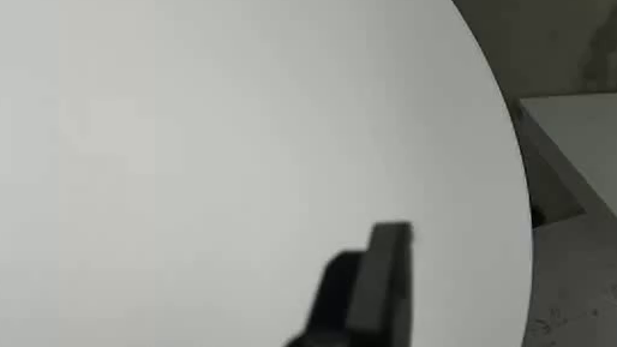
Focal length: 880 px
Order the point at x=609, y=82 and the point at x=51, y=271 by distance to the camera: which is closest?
the point at x=51, y=271

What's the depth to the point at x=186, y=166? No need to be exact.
29 inches

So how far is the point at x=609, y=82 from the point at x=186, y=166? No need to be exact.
37 inches

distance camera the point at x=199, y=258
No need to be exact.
30 inches

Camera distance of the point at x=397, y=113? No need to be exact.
28 inches

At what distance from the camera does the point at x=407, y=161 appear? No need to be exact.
29 inches

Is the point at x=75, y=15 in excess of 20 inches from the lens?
yes

